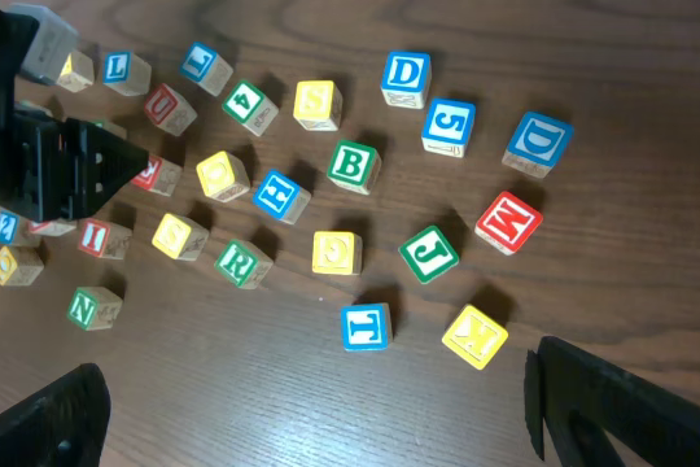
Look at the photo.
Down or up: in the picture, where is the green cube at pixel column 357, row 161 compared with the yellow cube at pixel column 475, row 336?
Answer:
up
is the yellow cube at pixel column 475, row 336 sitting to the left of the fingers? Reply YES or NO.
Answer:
NO
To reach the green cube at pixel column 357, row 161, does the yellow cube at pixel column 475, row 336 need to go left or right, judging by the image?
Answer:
left
